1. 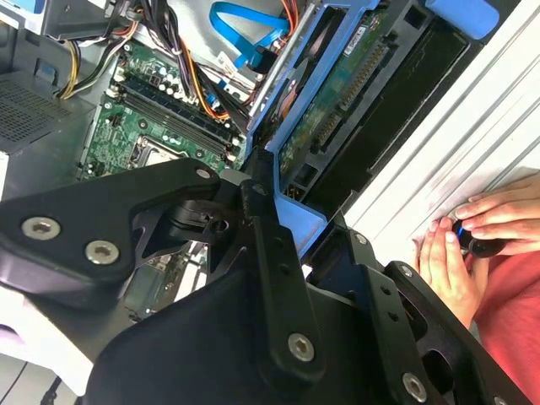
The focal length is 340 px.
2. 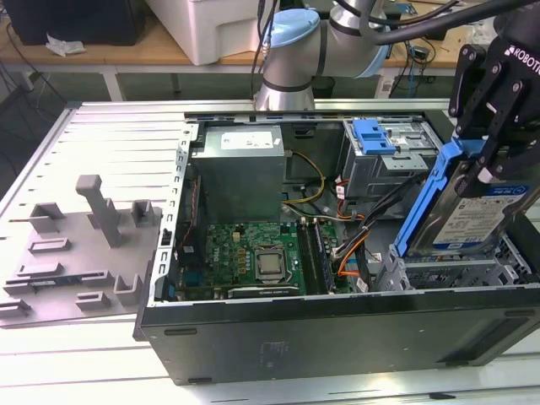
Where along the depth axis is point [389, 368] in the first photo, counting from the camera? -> ~7.1 cm
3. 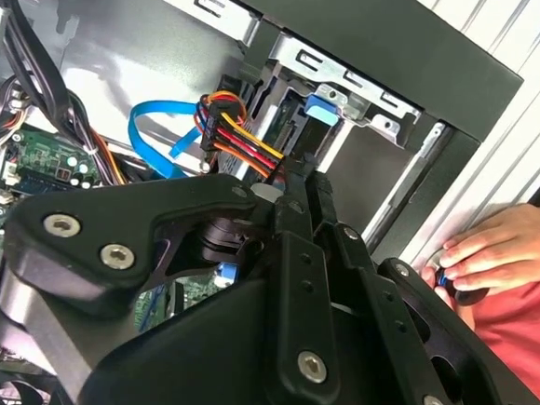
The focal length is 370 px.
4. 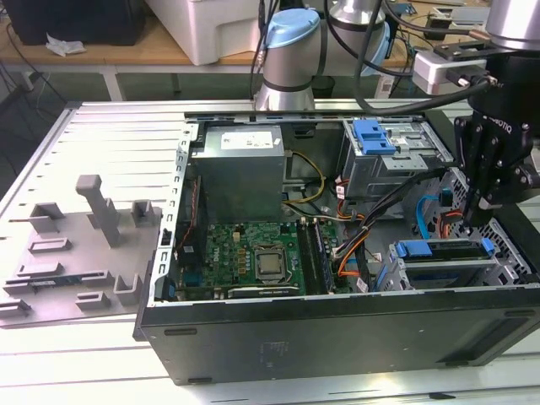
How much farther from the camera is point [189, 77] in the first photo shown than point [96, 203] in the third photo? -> 24.5 cm
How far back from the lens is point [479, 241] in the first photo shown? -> ~42.5 cm
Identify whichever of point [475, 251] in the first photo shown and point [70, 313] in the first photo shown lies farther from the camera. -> point [475, 251] in the first photo shown
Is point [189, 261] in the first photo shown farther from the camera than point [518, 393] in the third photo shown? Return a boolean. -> true
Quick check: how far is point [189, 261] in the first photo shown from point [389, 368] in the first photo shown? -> ~45.8 cm
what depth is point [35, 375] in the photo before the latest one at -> ~36.3 cm
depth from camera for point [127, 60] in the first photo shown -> ~36.5 cm
